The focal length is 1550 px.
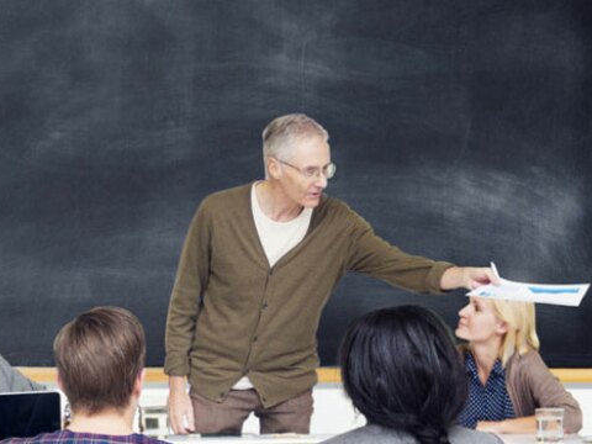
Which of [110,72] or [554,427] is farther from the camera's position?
[110,72]

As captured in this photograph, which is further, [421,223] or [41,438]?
[421,223]

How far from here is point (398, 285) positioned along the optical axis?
4729 mm

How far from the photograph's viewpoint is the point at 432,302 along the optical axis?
5.27 meters

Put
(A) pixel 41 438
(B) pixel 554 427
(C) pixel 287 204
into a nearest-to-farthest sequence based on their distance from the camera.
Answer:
(A) pixel 41 438 → (B) pixel 554 427 → (C) pixel 287 204

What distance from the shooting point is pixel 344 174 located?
516 cm

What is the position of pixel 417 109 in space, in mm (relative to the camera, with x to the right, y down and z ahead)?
(401, -374, 5195)

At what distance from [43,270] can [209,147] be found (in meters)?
0.69

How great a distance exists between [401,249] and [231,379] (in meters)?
0.96

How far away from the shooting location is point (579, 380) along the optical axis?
528cm

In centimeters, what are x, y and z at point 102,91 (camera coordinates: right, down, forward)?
(-64, -43, 510)

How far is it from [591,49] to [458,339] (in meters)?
1.08

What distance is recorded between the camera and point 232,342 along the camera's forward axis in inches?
176

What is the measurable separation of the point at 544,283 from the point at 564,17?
89 cm

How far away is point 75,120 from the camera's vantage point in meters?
5.10

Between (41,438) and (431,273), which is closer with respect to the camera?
(41,438)

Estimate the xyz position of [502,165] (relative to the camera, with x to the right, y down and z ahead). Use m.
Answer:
(0.68, -0.19, 5.23)

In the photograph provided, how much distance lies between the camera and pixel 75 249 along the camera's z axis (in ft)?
16.8

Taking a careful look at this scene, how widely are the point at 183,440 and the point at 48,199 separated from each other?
1662 millimetres

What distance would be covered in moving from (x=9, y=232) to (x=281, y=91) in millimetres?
1018

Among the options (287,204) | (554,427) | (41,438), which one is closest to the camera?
(41,438)

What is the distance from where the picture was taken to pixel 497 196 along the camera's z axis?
17.2 ft

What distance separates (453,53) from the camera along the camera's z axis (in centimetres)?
521
